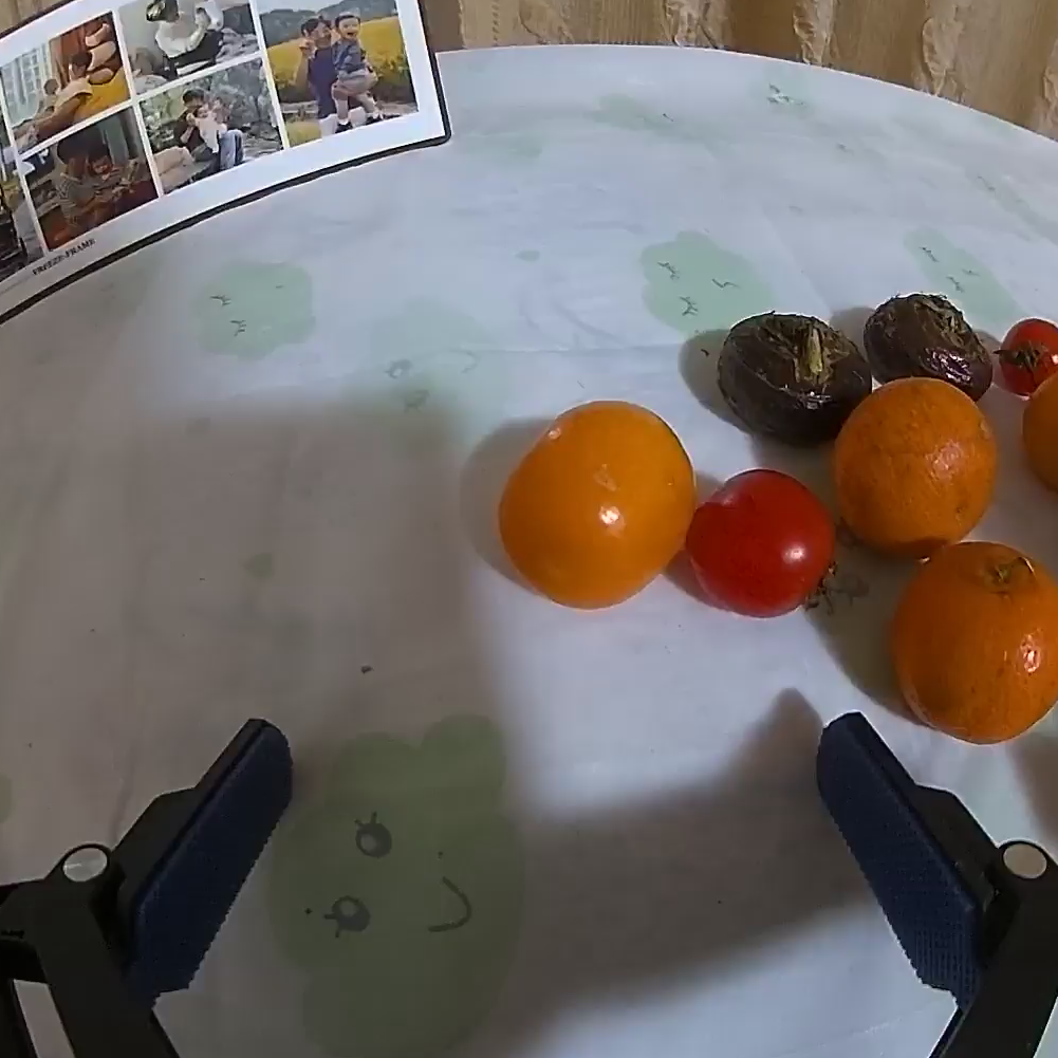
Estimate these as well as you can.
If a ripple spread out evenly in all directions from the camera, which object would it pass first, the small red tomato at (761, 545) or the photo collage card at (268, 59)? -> the small red tomato
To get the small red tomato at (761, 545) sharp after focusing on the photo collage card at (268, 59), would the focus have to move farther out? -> no
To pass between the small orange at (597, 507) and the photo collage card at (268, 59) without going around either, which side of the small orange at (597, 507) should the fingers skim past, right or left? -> left
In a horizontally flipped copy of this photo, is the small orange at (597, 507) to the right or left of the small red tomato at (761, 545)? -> right
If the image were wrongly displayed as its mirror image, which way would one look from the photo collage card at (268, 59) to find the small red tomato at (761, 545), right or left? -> left
